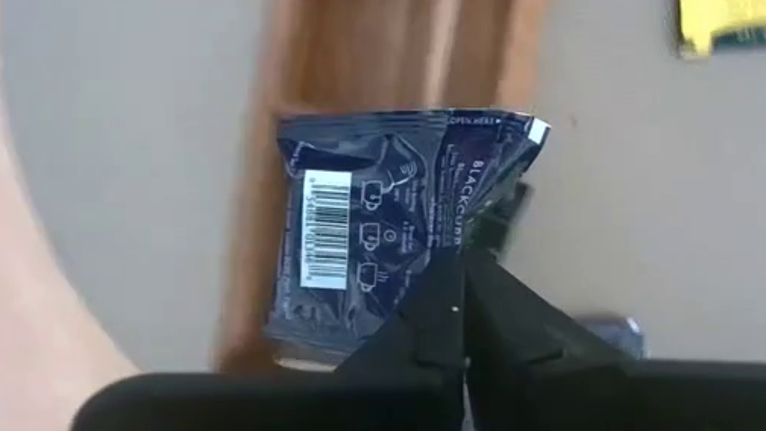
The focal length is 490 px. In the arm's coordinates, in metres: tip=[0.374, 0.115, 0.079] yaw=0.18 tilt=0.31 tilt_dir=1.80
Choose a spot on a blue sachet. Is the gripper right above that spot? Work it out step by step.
Blue sachet: at (398, 173)
Going straight down, the gripper lands at: (443, 221)
Offset right in the picture ~ -0.014 m
Offset up in the picture ~ 0.021 m
Picture right, in the arm's axes = (cos(yaw), sin(yaw)) = (cos(0.18), sin(0.18)) = (0.984, 0.179)
Picture up, in the arm's axes = (-sin(yaw), cos(yaw)) = (-0.179, 0.984)
Move = offset right * picture right + offset up * picture up = -0.014 * (0.984, 0.179) + 0.021 * (-0.179, 0.984) = (-0.018, 0.018) m
New position = tip + move = (0.374, 0.115) + (-0.018, 0.018) = (0.356, 0.133) m
Distance to move = sqrt((-0.018)**2 + 0.018**2) = 0.025 m
Lined up (within 0.02 m)? 0.025 >= 0.02, so no
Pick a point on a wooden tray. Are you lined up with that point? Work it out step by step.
Wooden tray: at (405, 25)
Going straight down, the gripper lands at: (443, 221)
Offset right in the picture ~ -0.015 m
Offset up in the picture ~ 0.074 m
Picture right, in the arm's axes = (cos(yaw), sin(yaw)) = (cos(0.18), sin(0.18)) = (0.984, 0.179)
Picture up, in the arm's axes = (-sin(yaw), cos(yaw)) = (-0.179, 0.984)
Move = offset right * picture right + offset up * picture up = -0.015 * (0.984, 0.179) + 0.074 * (-0.179, 0.984) = (-0.028, 0.070) m
New position = tip + move = (0.374, 0.115) + (-0.028, 0.070) = (0.346, 0.185) m
Distance to move = sqrt((-0.028)**2 + 0.070**2) = 0.075 m
Lined up (within 0.02 m)? 0.075 >= 0.02, so no
